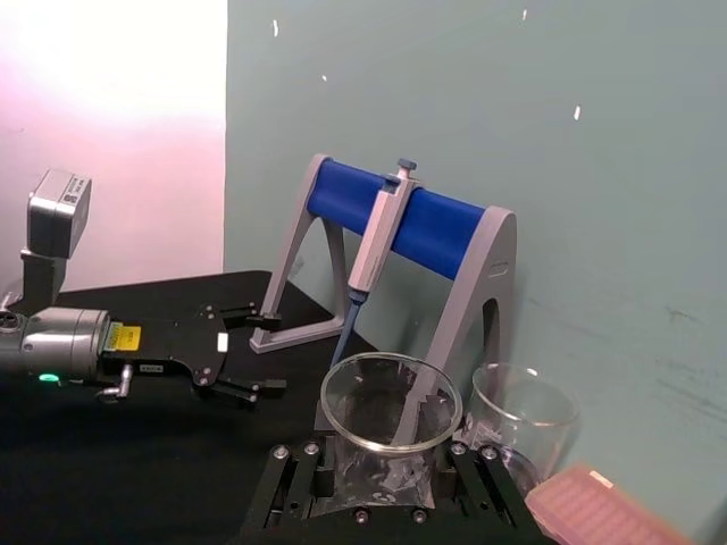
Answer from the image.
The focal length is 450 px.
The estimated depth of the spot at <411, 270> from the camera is 59.9 centimeters.
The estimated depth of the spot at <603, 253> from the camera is 39.6 centimeters.
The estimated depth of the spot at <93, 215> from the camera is 94.3 centimeters.
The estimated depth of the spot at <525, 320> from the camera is 46.8 centimeters.
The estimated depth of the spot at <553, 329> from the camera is 44.3 centimeters.
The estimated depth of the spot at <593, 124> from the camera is 38.9 centimeters.
